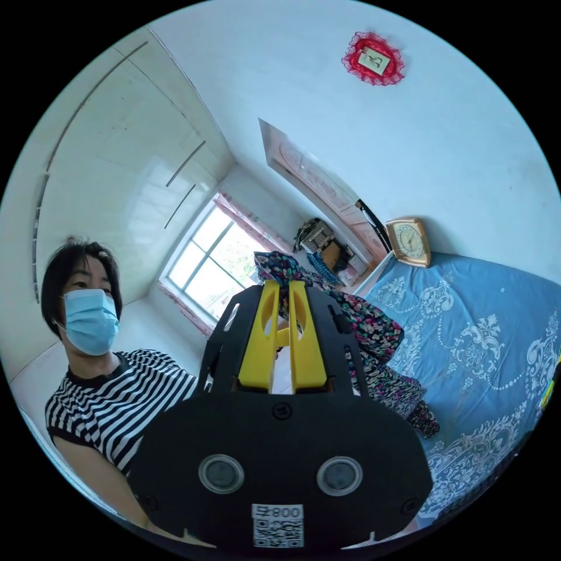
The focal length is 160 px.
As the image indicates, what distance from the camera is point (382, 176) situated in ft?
2.170

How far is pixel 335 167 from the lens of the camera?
918 mm

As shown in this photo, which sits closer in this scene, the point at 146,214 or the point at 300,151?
the point at 300,151

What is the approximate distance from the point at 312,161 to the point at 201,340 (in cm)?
374.0

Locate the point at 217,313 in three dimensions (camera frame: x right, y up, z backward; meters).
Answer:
(-1.413, -0.622, -3.431)

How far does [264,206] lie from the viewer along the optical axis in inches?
101.85

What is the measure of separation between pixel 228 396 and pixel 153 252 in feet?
10.895

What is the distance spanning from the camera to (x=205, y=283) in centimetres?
325.9

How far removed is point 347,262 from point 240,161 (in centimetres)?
230.9

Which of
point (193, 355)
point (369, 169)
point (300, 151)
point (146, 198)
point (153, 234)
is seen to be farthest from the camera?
point (193, 355)

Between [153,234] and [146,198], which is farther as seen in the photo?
[153,234]

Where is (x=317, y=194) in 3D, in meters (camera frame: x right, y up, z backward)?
(0.397, 1.015, -1.643)

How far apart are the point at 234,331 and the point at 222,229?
3.302m

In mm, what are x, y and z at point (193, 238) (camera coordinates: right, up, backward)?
(-1813, 961, -3023)

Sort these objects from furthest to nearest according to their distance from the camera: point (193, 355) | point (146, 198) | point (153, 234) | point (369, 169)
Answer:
point (193, 355) > point (153, 234) > point (146, 198) > point (369, 169)

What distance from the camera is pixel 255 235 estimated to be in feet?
8.839

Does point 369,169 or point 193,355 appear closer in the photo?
point 369,169

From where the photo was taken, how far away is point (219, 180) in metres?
2.438

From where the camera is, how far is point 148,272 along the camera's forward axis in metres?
2.651

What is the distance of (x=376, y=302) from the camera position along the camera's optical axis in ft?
3.116

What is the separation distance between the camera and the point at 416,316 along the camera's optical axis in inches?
24.58

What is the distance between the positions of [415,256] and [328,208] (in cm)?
121.9

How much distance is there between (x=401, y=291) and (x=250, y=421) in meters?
1.047
